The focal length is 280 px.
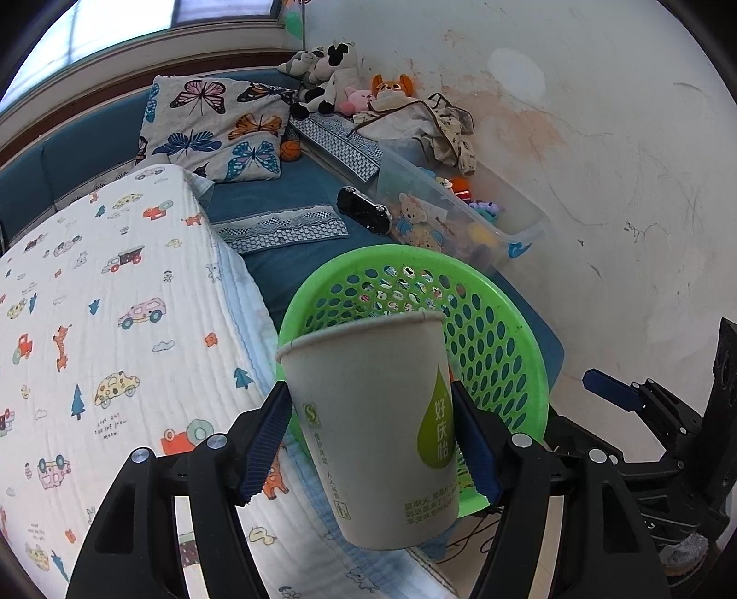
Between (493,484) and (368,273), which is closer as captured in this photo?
(493,484)

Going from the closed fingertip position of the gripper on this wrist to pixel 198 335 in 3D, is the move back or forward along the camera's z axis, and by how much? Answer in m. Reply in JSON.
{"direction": "forward", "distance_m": 0.069}

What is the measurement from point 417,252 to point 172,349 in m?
0.260

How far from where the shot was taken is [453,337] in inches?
14.69

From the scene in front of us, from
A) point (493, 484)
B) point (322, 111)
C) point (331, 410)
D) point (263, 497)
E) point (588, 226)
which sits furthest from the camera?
point (322, 111)

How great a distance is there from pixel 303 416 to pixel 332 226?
2.379 feet

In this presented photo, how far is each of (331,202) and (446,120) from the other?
447 mm

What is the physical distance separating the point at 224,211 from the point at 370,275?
0.665 metres

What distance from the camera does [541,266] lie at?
73.1 centimetres

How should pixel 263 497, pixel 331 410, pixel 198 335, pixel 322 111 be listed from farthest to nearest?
pixel 322 111, pixel 198 335, pixel 263 497, pixel 331 410

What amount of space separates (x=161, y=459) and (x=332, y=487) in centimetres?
6.3

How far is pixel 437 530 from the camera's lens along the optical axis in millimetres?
84

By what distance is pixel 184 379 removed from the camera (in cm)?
17.7

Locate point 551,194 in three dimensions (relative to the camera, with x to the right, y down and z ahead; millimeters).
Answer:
(512, -332, 618)

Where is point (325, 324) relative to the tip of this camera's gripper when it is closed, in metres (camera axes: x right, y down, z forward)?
(-0.047, -0.022, 0.189)

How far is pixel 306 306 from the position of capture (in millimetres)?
233

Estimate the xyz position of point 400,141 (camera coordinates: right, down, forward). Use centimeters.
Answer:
(9.3, -49.3, 70.5)

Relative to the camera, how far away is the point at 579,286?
653 millimetres

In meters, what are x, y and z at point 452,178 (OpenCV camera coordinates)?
(0.266, -0.427, 0.796)

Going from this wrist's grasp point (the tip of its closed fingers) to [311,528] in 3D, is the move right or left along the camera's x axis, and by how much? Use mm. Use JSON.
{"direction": "left", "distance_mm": 36}

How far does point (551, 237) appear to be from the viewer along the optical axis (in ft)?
2.209

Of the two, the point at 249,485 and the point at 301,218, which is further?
the point at 301,218

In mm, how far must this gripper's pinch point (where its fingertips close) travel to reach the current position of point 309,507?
102

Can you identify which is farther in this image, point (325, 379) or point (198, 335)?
point (198, 335)

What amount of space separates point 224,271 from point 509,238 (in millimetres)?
523

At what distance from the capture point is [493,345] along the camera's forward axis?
326mm

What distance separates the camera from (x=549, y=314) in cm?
76.1
